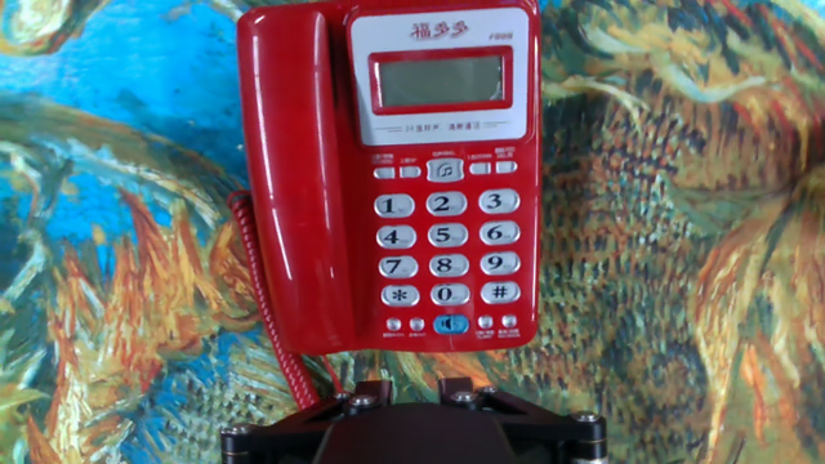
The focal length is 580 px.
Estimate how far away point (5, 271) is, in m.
0.39
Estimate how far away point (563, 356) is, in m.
0.38
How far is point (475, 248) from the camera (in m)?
0.34
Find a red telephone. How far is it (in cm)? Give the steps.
Location: (391, 84)
Endpoints: (250, 178), (539, 173)
Apparent size = sqrt((539 - 250)**2 + (178 - 173)**2) = 289 px
Real size ~ 16.1 cm
Depth = focal length * real size / apparent size = 580 * 16.1 / 289 = 32.3 cm
